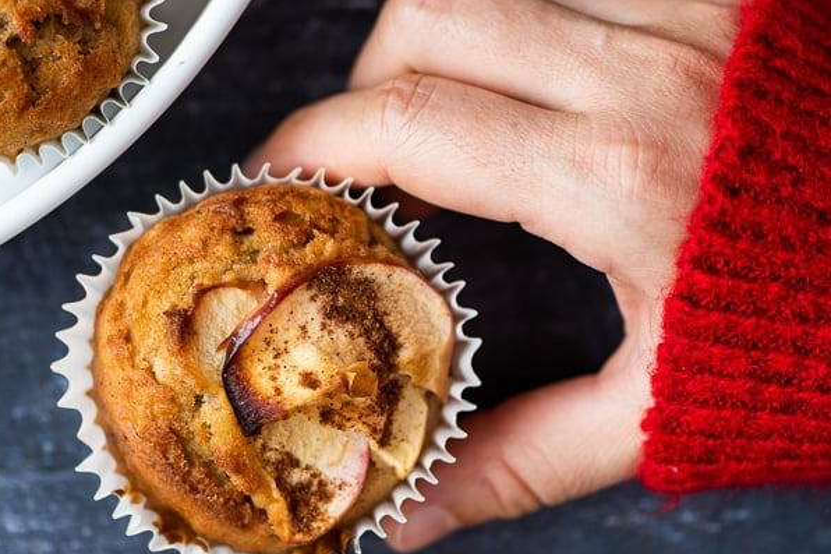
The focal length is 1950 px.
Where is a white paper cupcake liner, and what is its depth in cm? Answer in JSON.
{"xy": [98, 436], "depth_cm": 34.2}
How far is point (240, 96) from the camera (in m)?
0.386
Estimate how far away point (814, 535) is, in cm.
39.4
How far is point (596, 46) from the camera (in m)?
0.351
